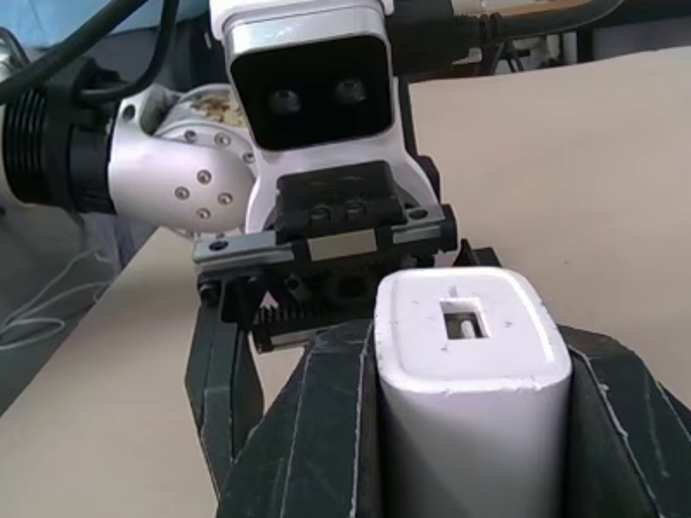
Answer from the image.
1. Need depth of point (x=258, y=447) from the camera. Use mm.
~66 mm
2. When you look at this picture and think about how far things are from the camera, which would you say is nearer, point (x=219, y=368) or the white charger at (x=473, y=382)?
the white charger at (x=473, y=382)
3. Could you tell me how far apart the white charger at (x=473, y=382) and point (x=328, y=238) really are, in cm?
~10.8 cm
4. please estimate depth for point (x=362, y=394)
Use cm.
~7.2 cm
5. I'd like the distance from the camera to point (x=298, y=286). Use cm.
~18.3 cm
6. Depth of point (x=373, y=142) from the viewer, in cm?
~19.7 cm
